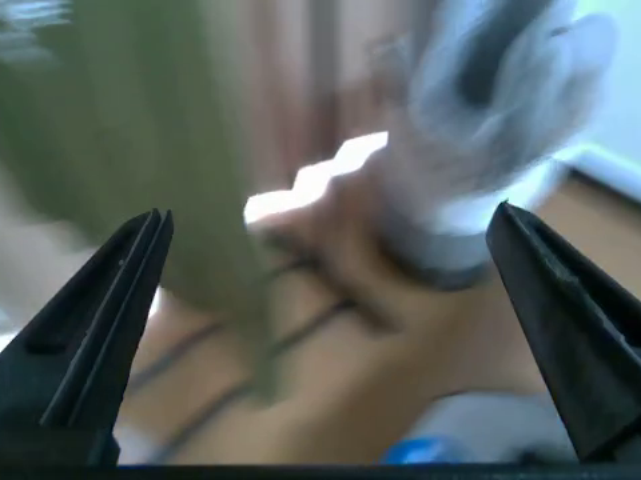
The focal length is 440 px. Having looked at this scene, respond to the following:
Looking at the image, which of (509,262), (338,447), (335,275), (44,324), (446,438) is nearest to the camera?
(44,324)

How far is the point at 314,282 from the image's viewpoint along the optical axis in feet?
3.350

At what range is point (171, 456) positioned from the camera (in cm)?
79.2

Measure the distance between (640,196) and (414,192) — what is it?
0.857m

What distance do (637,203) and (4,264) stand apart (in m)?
1.519

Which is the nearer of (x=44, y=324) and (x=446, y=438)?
(x=44, y=324)

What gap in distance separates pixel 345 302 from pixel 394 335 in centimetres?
12.9

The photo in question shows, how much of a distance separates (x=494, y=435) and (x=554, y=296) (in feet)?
1.817

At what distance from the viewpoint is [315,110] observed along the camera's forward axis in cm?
102.7

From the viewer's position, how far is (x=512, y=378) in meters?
0.901

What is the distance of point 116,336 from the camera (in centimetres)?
11.3

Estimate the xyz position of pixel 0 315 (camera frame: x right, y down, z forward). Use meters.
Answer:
(-0.584, 0.138, 0.766)

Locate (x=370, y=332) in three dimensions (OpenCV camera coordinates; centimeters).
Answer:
(10.6, 19.7, 94.5)

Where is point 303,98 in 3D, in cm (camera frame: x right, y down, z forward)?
(-3.8, -31.9, 97.8)

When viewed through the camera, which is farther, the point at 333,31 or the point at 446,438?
the point at 333,31

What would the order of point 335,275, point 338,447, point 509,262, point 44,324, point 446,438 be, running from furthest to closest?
point 335,275 > point 338,447 > point 446,438 > point 509,262 > point 44,324

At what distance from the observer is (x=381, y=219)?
931 millimetres

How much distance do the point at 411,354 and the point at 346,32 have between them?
0.704 meters

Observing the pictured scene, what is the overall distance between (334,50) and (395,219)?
411 mm

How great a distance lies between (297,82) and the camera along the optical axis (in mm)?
938

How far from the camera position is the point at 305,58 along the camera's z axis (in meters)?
0.920

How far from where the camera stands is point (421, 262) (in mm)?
902

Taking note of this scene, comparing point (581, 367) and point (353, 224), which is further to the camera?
point (353, 224)
